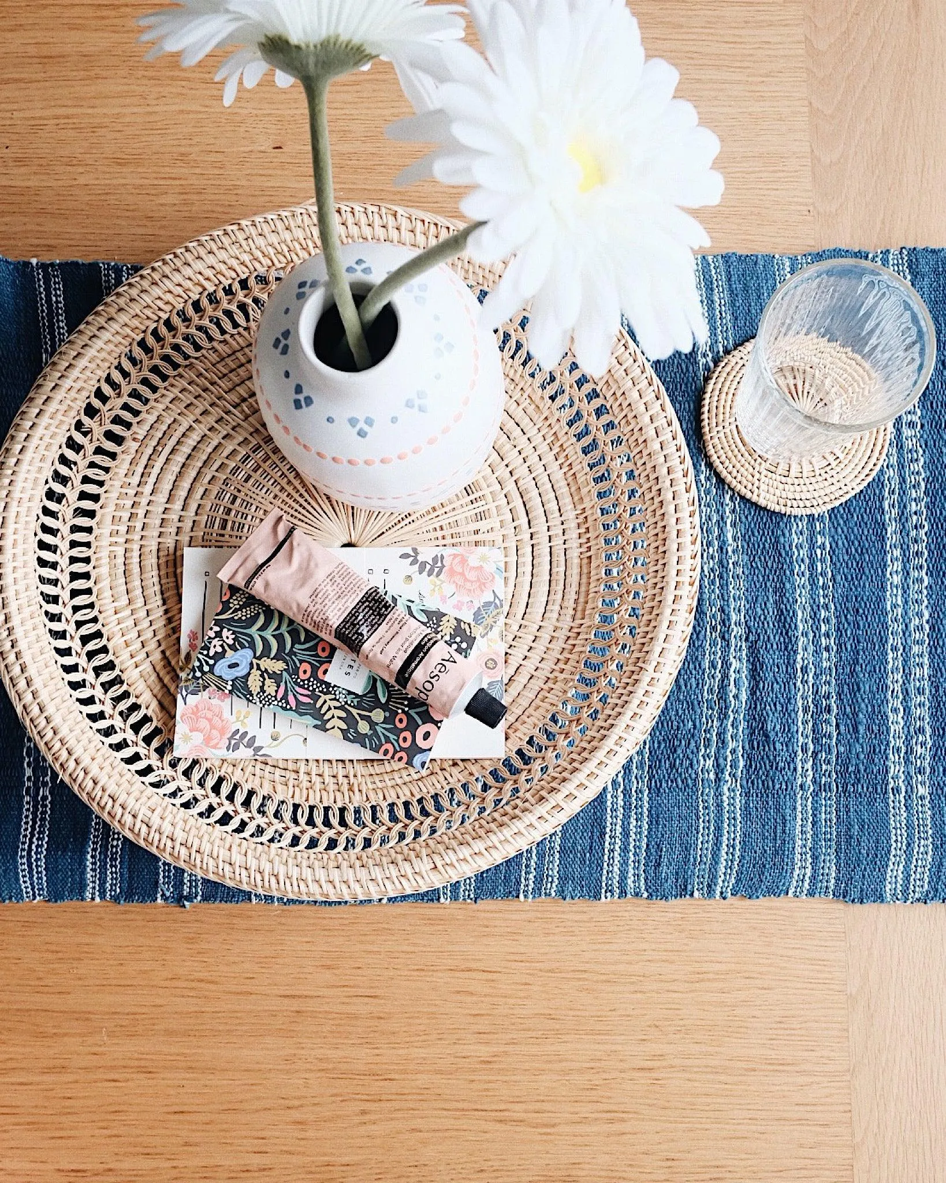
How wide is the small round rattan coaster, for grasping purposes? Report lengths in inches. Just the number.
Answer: 3.8
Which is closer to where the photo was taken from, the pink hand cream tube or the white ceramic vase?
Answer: white ceramic vase
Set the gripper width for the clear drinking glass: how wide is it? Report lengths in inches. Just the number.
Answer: 3.6
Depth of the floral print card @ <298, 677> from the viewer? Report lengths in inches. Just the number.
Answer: 29.7
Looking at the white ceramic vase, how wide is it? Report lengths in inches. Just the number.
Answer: 4.6
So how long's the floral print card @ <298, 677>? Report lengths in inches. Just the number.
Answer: 6.4
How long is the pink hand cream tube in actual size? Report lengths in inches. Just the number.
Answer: 5.9
